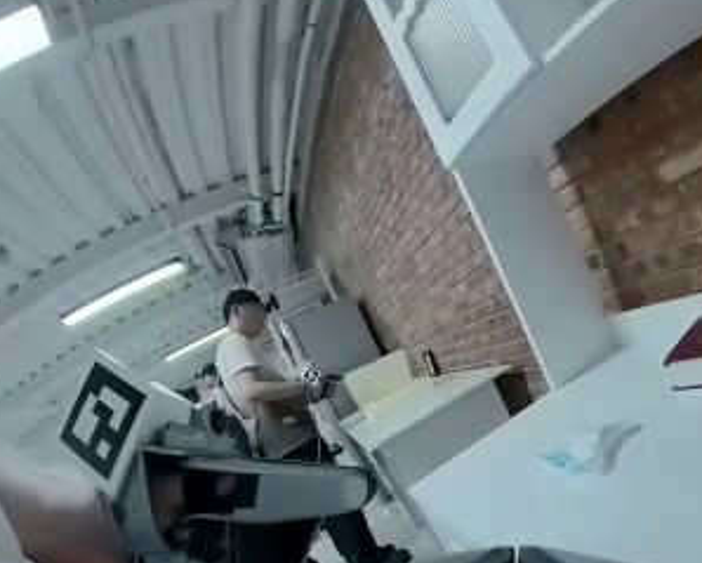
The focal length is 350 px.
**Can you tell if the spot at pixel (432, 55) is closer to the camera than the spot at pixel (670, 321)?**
No.

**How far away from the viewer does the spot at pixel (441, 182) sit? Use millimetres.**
1321 mm.

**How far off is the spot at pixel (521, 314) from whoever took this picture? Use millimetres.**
649 mm.

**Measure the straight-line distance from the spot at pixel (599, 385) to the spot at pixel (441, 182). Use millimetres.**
985 mm.

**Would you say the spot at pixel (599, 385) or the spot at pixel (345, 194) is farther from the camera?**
The spot at pixel (345, 194).

